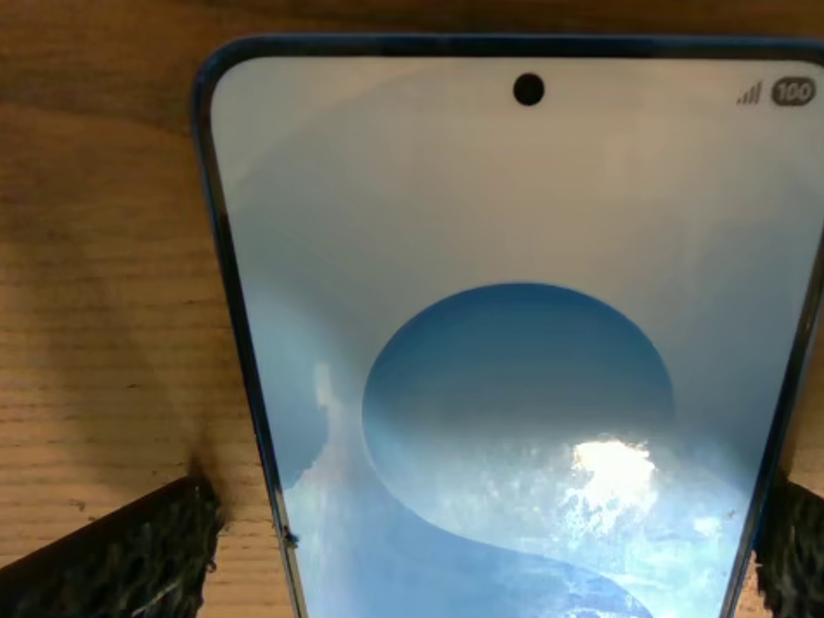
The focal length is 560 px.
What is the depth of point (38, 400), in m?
0.087
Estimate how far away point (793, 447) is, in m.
0.091
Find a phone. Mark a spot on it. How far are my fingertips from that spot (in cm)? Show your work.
Where the fingertips would meet: pixel (485, 511), depth ≈ 9.5 cm
Phone: pixel (527, 213), depth ≈ 6.7 cm
Forward = object depth − fingertip depth = 6.7 − 9.5 = -2.8 cm
Right of the fingertips ≈ 0.5 cm
Down from the fingertips ≈ -4.5 cm
Straight-line distance = √(forward² + right² + down²) = √((-2.8)² + 0.5² + (-4.5)²) = 5.3 cm
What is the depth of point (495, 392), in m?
0.078
